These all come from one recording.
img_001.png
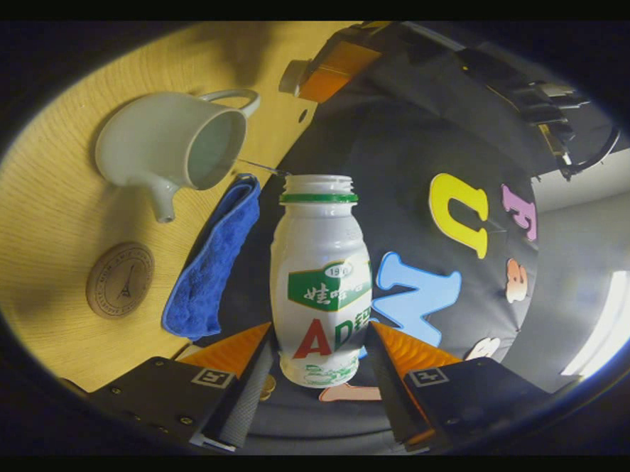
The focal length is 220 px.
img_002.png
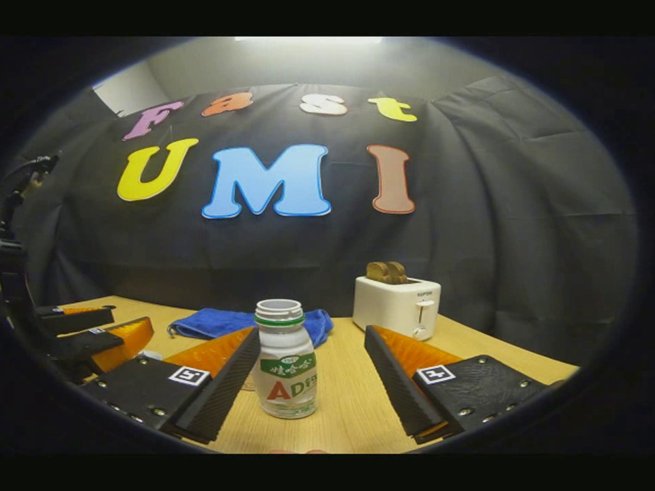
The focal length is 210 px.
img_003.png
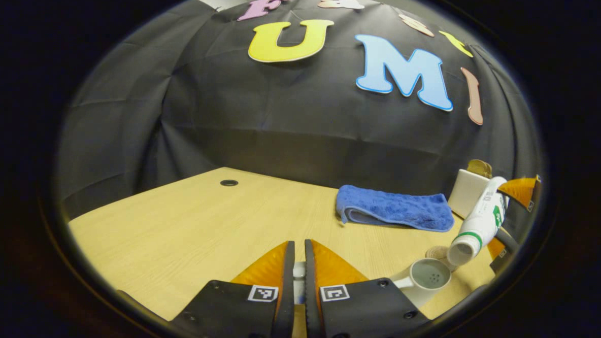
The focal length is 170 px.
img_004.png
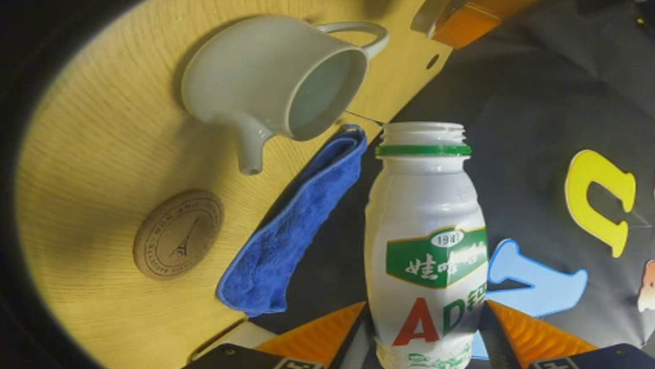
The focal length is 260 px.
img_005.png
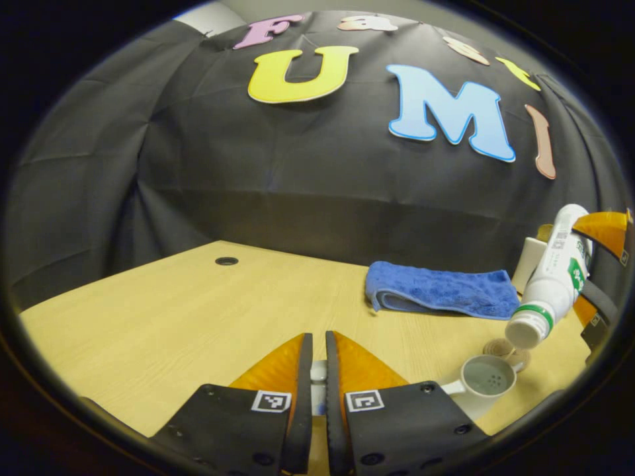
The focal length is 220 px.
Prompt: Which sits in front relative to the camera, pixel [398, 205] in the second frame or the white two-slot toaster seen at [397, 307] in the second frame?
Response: The white two-slot toaster seen at [397, 307] in the second frame.

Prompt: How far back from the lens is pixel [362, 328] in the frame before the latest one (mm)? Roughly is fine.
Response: About 110 mm.

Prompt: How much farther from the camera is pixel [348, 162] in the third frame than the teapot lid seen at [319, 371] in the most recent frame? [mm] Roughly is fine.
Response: 481 mm.

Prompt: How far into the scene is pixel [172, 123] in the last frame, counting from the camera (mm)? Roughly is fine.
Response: About 536 mm.

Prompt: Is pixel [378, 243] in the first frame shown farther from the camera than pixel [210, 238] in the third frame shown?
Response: Yes.

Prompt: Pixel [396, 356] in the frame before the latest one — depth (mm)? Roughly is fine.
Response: About 107 mm.

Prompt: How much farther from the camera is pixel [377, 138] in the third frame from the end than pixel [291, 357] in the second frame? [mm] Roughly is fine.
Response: 365 mm.

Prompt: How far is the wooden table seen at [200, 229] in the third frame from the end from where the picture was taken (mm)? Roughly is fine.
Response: About 242 mm.

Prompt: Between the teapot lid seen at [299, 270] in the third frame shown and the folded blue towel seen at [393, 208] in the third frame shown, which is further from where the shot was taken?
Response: The folded blue towel.

